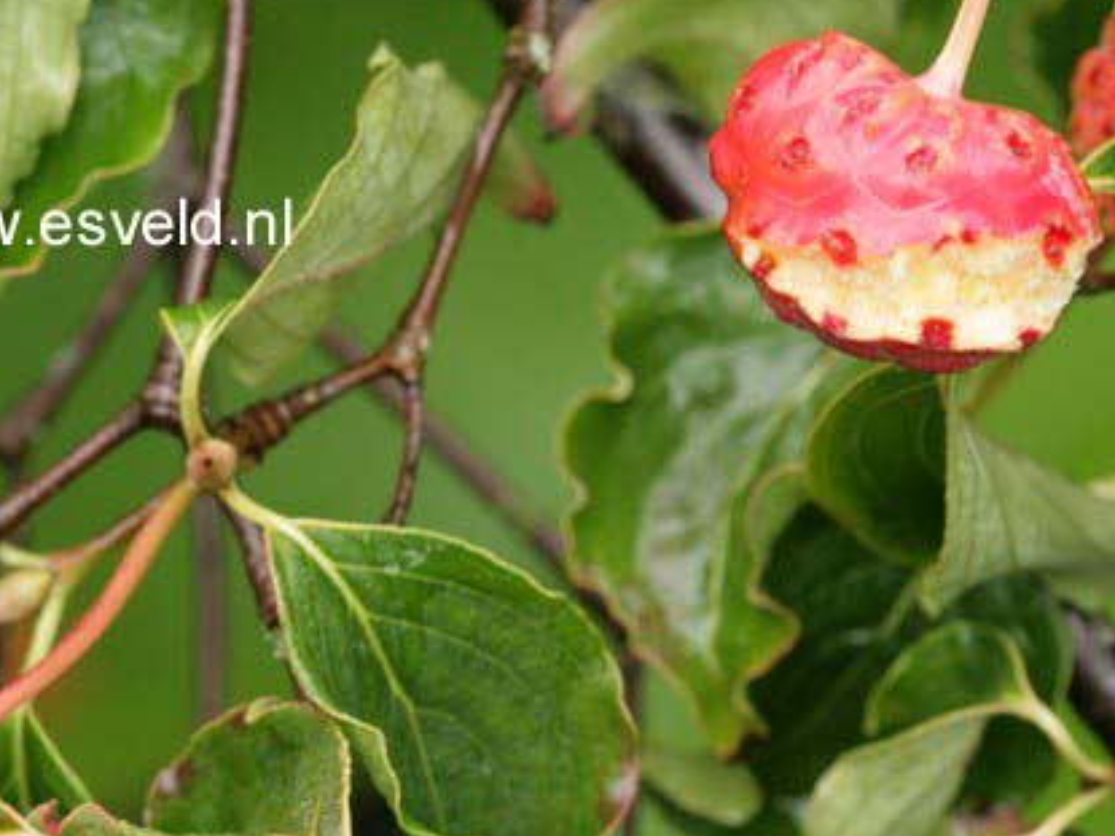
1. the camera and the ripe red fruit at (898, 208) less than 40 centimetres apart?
yes
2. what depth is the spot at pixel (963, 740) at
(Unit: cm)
Approximately 33.2 centimetres.
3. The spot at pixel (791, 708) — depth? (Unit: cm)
Approximately 35.2 centimetres.
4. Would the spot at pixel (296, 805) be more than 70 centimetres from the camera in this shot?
no
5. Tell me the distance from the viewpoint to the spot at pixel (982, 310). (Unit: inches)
It's about 10.9 inches away.
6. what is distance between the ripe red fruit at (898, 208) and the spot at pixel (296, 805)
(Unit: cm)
Around 5.4 centimetres, point to point.
